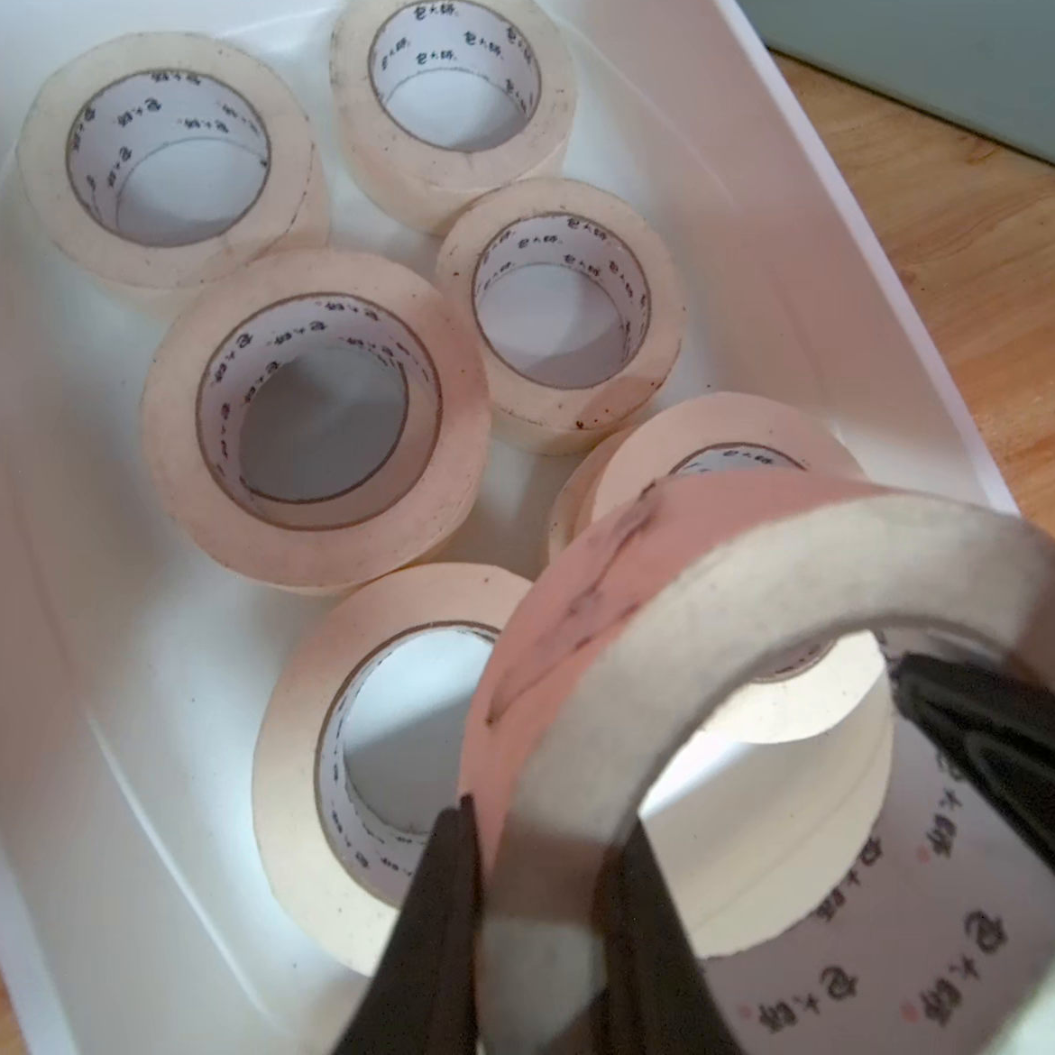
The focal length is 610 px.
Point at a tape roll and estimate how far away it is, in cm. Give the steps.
Position in the image: (418, 23)
Endpoints: (342, 142), (557, 29)
Apparent size = √((557 - 342)² + (142 - 29)²) = 243 px
Physical size ≈ 11.6 cm
Distance = focal length · physical size / apparent size = 610 · 11.6 / 243 = 29.1 cm
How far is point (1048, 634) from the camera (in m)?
0.08
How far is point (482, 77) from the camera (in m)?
0.31
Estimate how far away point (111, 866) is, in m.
0.18
